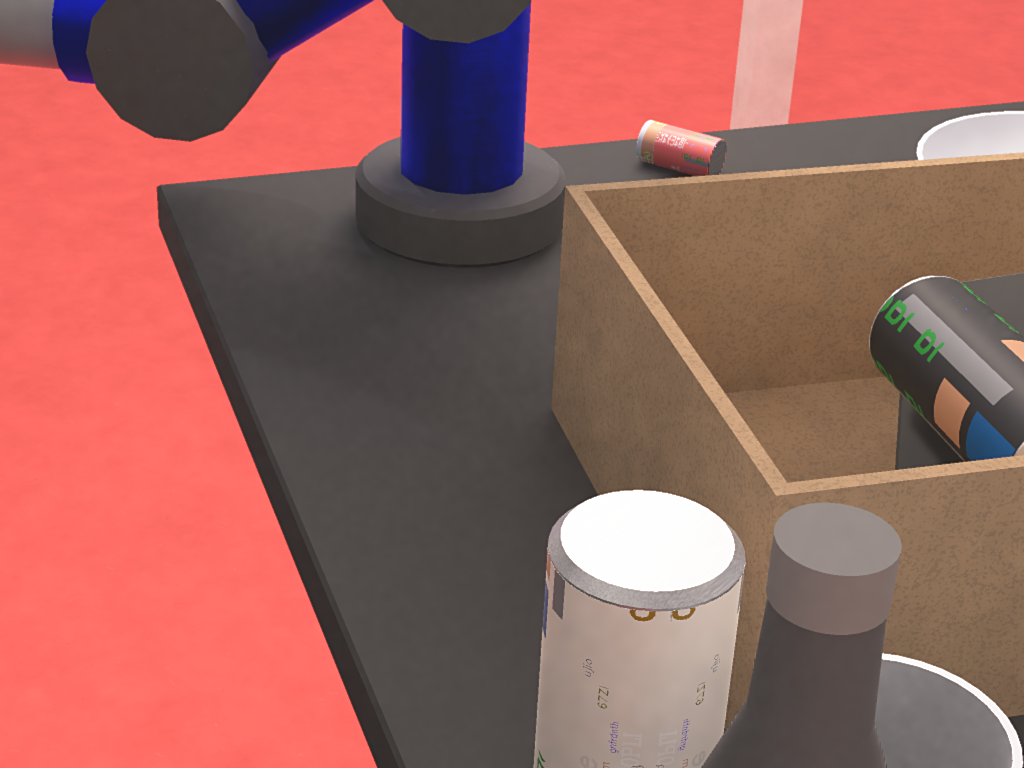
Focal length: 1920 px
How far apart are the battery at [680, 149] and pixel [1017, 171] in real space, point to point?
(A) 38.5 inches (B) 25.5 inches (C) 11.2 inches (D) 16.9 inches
C

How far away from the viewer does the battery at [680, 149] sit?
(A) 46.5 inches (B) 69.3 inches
A

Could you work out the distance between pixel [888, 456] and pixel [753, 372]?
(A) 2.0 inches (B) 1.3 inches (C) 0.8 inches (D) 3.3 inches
D

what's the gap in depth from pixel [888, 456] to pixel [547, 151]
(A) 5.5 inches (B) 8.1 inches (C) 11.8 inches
C

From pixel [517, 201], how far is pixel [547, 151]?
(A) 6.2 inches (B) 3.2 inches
A

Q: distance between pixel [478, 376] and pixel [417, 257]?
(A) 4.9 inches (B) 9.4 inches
A

